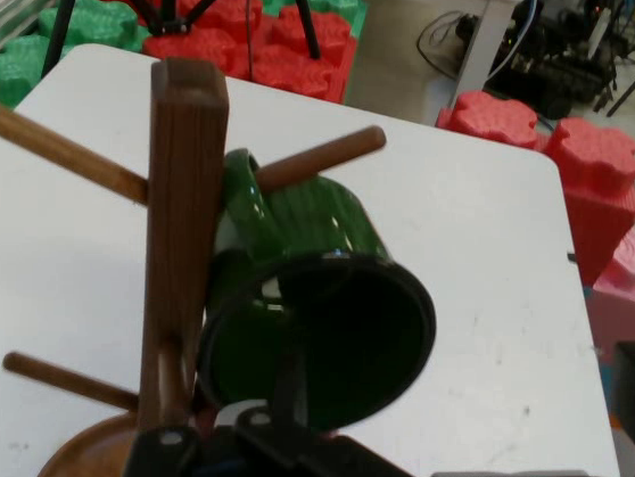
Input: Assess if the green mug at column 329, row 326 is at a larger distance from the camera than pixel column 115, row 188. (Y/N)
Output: Y
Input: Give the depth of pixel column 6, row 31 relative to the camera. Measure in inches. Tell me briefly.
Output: The distance from the camera to pixel column 6, row 31 is 35.2 in.
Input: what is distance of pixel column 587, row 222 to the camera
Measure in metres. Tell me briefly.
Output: The depth of pixel column 587, row 222 is 0.985 m.
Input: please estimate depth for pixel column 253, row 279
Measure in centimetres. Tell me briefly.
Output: Pixel column 253, row 279 has a depth from the camera of 23.5 cm.
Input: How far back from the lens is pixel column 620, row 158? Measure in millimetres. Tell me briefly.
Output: In this image, the depth of pixel column 620, row 158 is roughly 958 mm.
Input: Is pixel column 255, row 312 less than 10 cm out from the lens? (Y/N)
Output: N
